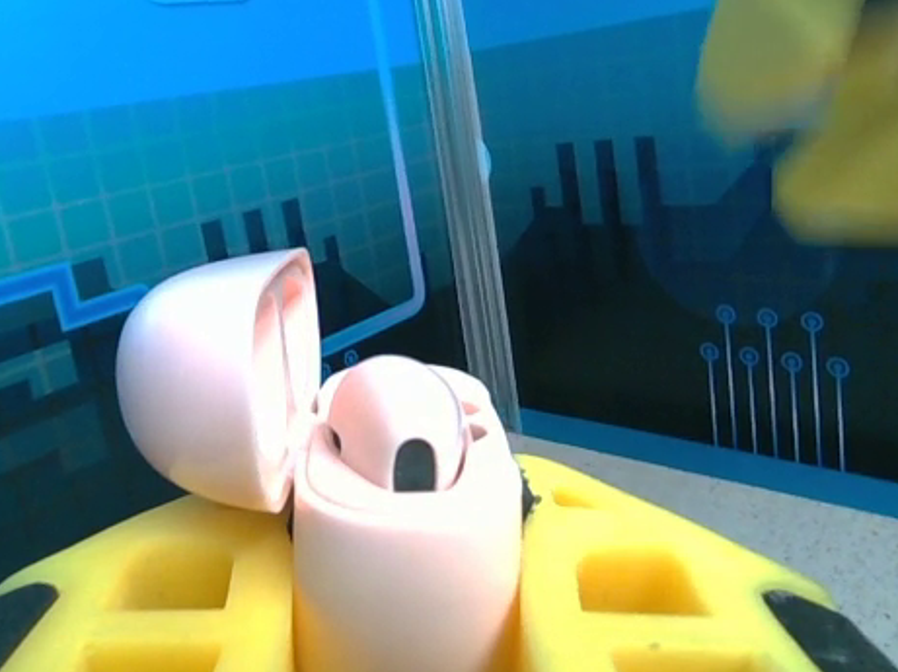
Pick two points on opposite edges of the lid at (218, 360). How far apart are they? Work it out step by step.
Actual size ≈ 2.3 cm
Endpoints: (218, 261), (218, 501)
Apparent size = 501 − 261 = 240 px
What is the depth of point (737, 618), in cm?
5.7
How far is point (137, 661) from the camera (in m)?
0.055
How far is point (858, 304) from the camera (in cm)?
61.7
